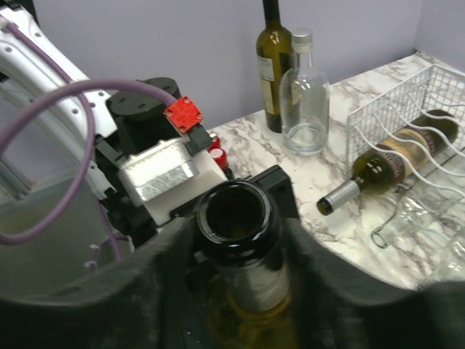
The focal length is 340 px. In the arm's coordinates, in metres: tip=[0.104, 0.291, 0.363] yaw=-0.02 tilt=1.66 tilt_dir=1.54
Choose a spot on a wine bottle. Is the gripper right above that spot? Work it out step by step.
Wine bottle: pixel (238, 222)
Spot straight below the gripper: (239, 225)
Offset right in the picture ≈ 0.002 m
Offset up in the picture ≈ -0.008 m
Picture right, in the arm's axes = (cos(yaw), sin(yaw)) = (cos(-0.02), sin(-0.02)) = (1.000, -0.020)
Picture up, in the arm's axes = (-sin(yaw), cos(yaw)) = (0.020, 1.000)
Move = offset right × picture right + offset up × picture up = 0.002 × (1.000, -0.020) + (-0.008) × (0.020, 1.000) = (0.002, -0.008) m
New position = tip + move = (0.104, 0.291) + (0.002, -0.008) = (0.106, 0.283) m
Distance to move = √(0.002² + (-0.008)²) = 0.008 m
Lined up (within 0.02 m)? 0.008 < 0.02, so yes
